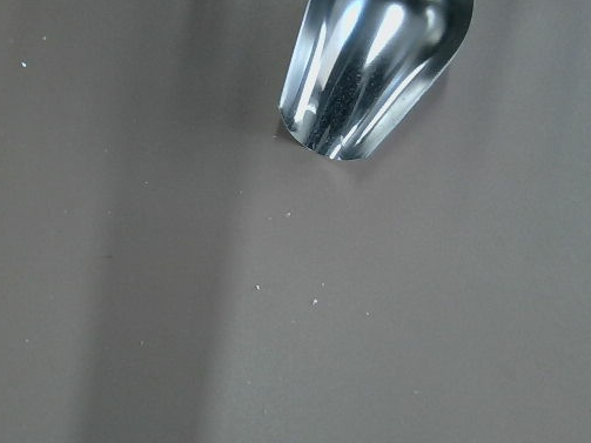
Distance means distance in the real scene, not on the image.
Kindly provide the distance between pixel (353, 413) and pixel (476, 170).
about 18.6 cm
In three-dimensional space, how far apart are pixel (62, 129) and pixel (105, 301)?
about 12.4 cm
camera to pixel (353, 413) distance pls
about 38.1 cm
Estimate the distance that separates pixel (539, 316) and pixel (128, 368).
about 28.5 cm
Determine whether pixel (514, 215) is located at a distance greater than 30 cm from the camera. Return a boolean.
true
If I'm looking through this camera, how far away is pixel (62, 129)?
about 37.1 cm
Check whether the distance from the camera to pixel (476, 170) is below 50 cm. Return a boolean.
true
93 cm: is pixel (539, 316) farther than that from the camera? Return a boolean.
false
